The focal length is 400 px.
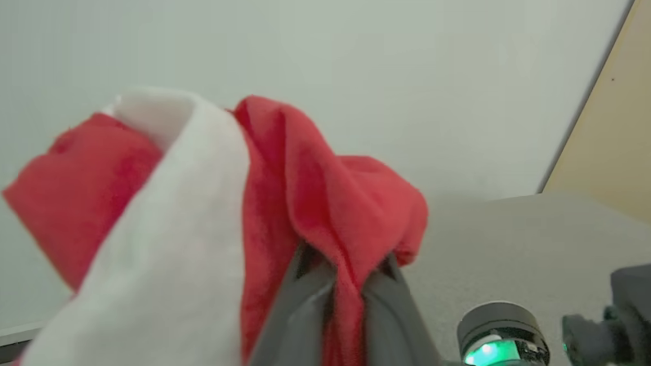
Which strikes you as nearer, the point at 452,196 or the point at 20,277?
the point at 20,277

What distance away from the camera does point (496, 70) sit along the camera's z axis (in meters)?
1.109

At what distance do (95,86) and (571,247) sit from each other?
863 mm

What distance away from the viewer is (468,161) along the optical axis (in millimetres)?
1226

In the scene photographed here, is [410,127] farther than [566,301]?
Yes

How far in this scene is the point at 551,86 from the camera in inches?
52.97

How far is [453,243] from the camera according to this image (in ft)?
2.265

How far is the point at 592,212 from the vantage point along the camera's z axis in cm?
97.4

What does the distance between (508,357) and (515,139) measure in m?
1.326

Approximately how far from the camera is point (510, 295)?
563 millimetres

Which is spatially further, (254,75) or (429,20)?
(429,20)

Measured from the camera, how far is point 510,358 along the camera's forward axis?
0.572 ft

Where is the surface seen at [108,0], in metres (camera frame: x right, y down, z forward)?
(-0.288, -0.243, 0.528)

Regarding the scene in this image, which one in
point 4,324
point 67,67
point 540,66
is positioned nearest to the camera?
point 67,67

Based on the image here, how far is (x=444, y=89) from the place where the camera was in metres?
1.014

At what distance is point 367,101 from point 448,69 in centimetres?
26.4

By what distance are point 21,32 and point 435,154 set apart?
3.058ft

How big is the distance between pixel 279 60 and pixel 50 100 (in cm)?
35.8

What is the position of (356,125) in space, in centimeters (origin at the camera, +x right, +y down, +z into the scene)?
(7.0, -13.0, 89.1)

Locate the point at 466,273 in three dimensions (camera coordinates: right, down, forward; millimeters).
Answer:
(218, 139, 609)

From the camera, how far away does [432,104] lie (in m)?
1.013

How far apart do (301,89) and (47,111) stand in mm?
412

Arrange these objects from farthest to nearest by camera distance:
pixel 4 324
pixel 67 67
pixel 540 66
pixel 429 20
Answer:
pixel 540 66 > pixel 429 20 > pixel 4 324 > pixel 67 67
